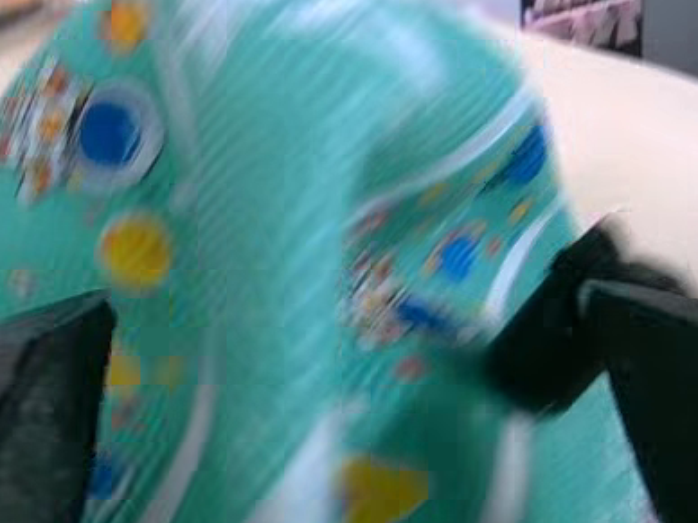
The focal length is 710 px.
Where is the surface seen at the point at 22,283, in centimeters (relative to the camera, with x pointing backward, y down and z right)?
(-10.9, 0.4, -5.3)

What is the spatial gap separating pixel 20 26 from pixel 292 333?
432 mm

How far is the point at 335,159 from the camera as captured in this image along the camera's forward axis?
0.266ft

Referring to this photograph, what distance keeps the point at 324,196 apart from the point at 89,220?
0.046m

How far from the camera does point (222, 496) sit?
0.222ft

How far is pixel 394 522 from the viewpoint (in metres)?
0.095

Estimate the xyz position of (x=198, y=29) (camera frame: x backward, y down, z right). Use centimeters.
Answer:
(-9.3, -3.2, -2.1)

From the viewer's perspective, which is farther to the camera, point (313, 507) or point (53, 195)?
point (53, 195)

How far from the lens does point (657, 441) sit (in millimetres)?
87

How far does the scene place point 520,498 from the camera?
4.03 inches

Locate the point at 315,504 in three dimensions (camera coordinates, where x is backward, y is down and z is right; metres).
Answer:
(-0.067, 0.023, -0.003)

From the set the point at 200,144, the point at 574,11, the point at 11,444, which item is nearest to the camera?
the point at 11,444

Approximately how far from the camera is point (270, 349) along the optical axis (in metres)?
0.070

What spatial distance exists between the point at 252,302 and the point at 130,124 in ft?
0.142

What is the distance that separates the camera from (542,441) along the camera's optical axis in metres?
0.108

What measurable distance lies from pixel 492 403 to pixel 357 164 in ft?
0.147

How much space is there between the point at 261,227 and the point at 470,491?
5.1 centimetres

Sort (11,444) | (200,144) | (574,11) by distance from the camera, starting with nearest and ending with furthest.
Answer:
(11,444), (200,144), (574,11)

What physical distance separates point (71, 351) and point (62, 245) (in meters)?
0.034

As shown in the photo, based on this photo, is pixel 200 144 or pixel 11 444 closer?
pixel 11 444

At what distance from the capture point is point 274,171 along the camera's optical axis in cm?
7.8

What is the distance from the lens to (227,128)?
0.085 m
